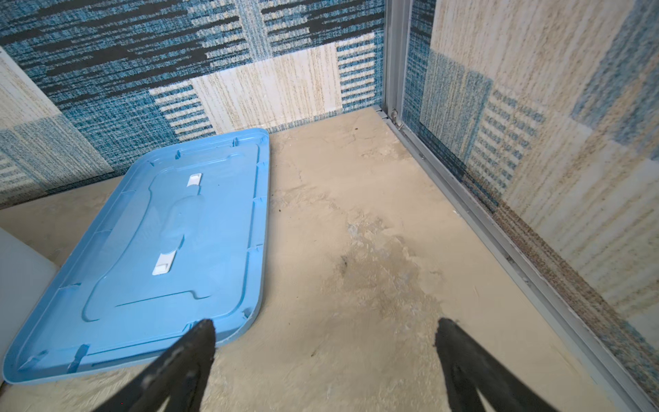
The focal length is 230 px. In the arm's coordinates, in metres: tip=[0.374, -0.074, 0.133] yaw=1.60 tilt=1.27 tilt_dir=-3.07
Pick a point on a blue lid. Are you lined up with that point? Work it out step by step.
Blue lid: pixel (163, 266)
Spot straight below the gripper: (347, 391)
Offset right in the picture ≈ -0.204 m
Offset up in the picture ≈ 0.113 m
Picture right, in the arm's axes = (cos(yaw), sin(yaw)) = (cos(1.60), sin(1.60)) = (-0.029, 1.000)
Picture up, in the arm's axes = (-sin(yaw), cos(yaw)) = (-1.000, -0.029)
Move = offset right × picture right + offset up × picture up = -0.204 × (-0.029, 1.000) + 0.113 × (-1.000, -0.029) = (-0.107, -0.207) m
Target = tip + move = (0.374, -0.074) + (-0.107, -0.207) = (0.267, -0.281) m
Length of the move = √((-0.107)² + (-0.207)²) = 0.233 m
Lined up (within 0.02 m)? 0.233 ≥ 0.02, so no
